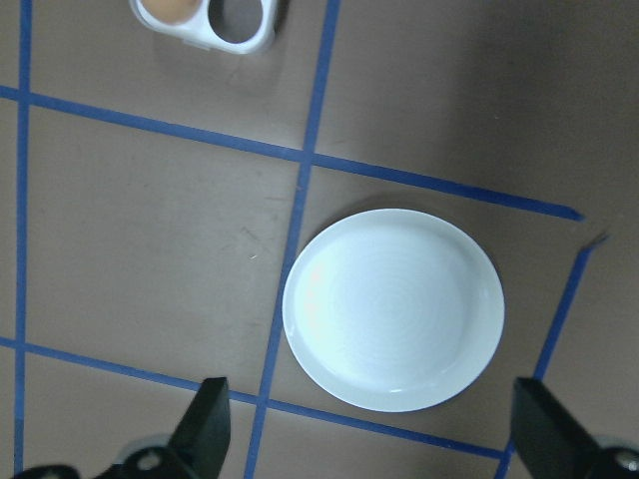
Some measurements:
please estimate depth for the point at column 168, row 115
roughly 38.4 cm
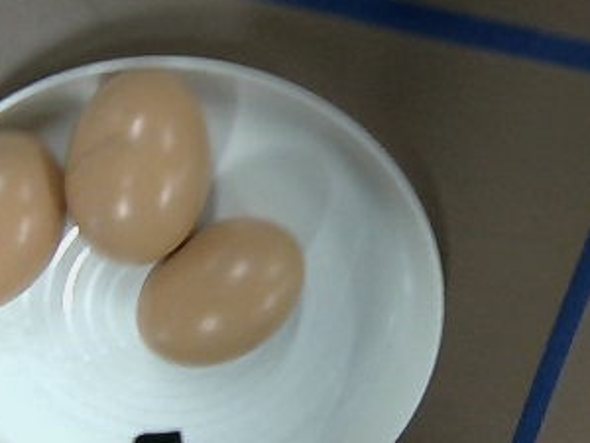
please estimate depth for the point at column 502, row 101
roughly 30.4 cm
